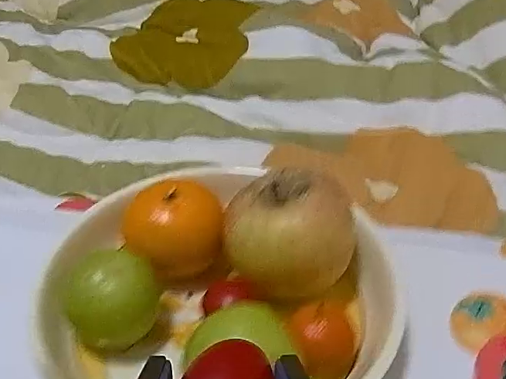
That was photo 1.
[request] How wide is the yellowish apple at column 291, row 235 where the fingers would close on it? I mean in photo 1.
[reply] roughly 6.9 centimeters
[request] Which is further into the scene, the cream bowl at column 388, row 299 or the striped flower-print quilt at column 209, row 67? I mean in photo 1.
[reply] the striped flower-print quilt
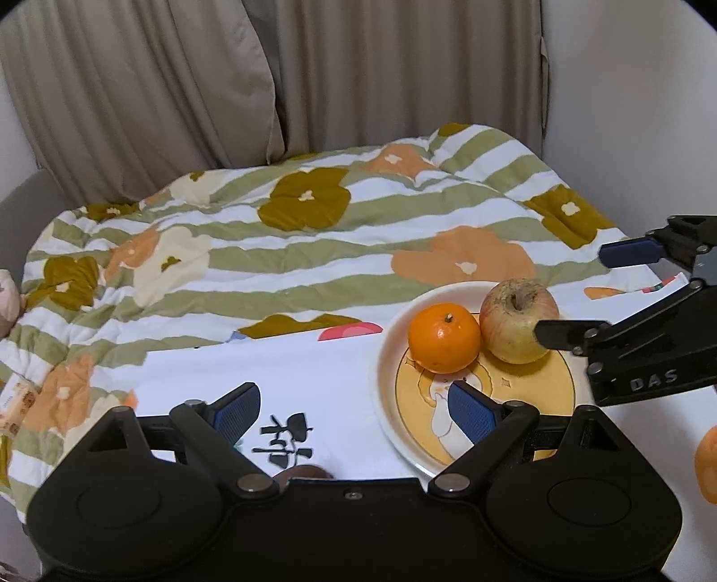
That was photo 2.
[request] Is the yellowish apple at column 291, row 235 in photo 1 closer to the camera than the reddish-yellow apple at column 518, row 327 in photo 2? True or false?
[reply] false
